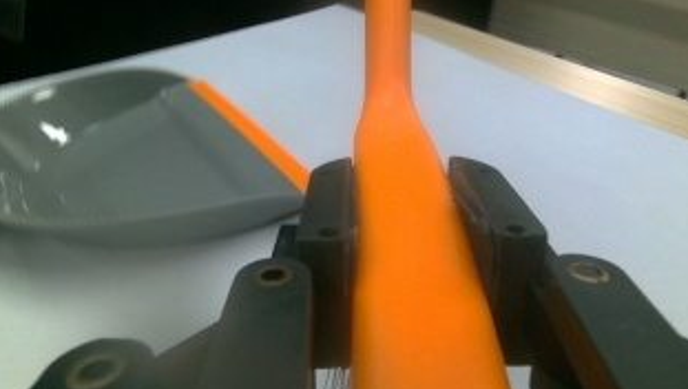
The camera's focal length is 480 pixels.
What's the length of the vector from pixel <337, 188> to pixel <472, 314>? Measure in cm. Digits only.
Answer: 3.5
Which of pixel <313, 303> or pixel <211, 228> is the shorter distance from the camera?
Answer: pixel <313, 303>
depth from camera for pixel <472, 314>
Measure in cm. Digits only.
Answer: 7.6
Which is further into the scene, pixel <423, 224> or pixel <171, 62>?
Answer: pixel <171, 62>
From the camera's point of view, is pixel <94, 295> or pixel <337, 188> farther away?
Answer: pixel <94, 295>
Measure the straight-line distance from pixel <171, 62> to pixel <94, 295>. Measure in cm. Digits only.
Answer: 25.4
